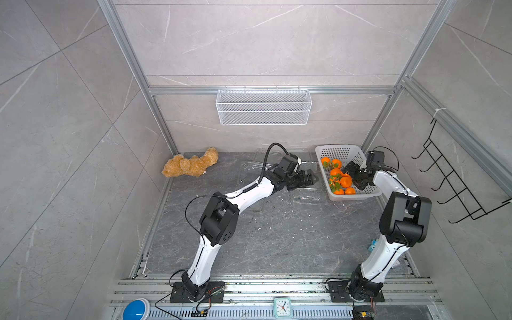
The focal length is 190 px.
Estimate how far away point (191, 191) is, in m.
1.059
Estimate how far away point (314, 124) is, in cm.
110.5
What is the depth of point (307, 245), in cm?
87.0
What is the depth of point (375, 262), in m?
0.603
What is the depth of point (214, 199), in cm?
54.8
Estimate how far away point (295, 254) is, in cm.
84.4
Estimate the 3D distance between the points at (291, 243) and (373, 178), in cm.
43.6
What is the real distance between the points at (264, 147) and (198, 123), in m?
0.420
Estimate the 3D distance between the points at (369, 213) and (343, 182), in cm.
19.4
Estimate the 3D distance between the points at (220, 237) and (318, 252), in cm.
51.5
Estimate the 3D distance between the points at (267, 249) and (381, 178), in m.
0.537
